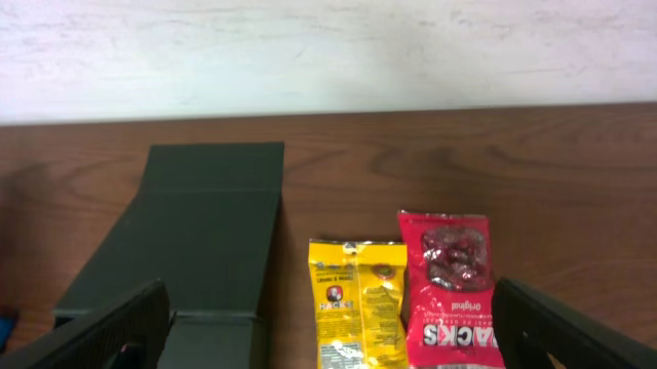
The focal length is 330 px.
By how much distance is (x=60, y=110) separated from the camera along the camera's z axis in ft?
1.72

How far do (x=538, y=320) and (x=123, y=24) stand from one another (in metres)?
0.50

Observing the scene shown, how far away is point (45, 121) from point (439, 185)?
62.9cm

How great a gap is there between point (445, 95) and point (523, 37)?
0.12m

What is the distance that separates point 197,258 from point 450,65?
0.40 m

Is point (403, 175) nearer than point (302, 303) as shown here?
No

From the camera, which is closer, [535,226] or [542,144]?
[535,226]

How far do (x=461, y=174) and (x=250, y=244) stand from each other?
0.29m

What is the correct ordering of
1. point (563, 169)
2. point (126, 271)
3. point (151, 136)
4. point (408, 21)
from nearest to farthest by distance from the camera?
1. point (126, 271)
2. point (408, 21)
3. point (563, 169)
4. point (151, 136)

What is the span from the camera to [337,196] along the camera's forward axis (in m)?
0.45

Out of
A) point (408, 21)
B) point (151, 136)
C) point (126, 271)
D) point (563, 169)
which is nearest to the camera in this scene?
point (126, 271)

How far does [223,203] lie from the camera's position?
434mm

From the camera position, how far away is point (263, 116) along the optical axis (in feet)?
1.67

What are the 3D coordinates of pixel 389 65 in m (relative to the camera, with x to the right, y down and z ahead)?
(0.087, -0.161, 0.453)

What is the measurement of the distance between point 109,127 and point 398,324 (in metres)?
0.50

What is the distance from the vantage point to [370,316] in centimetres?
34.9

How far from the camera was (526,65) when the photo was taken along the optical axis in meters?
0.45

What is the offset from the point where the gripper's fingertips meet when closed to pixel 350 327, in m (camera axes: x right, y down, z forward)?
(0.026, 0.115, 0.248)

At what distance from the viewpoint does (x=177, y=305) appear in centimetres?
31.5

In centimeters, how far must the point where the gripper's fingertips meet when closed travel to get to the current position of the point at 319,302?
28.3

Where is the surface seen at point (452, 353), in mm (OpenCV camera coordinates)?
(130, 175, 339)

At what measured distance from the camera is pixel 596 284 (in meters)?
0.38

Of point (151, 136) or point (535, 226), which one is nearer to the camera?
point (535, 226)

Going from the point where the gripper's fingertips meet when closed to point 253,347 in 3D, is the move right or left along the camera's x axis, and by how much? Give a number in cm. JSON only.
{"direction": "left", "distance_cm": 6.6}

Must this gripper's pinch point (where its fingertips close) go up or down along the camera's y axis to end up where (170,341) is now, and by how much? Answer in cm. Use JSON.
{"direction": "down", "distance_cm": 11.4}

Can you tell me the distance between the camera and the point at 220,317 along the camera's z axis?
0.31m

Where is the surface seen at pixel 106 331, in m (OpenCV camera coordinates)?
(-0.047, 0.032, 0.071)
